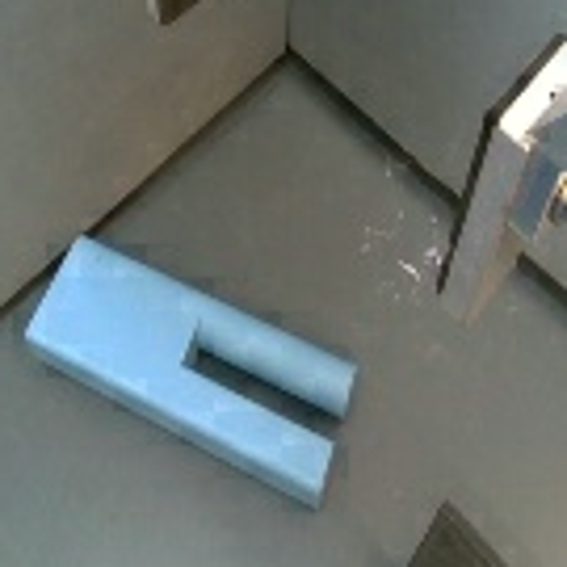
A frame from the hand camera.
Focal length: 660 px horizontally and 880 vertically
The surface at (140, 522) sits 11.5 inches from the camera.
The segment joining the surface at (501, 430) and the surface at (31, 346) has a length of 8.8 inches.
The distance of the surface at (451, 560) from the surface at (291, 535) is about 2.7 inches.
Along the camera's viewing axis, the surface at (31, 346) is 12.3 inches out.
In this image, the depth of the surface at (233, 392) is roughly 11.7 inches.
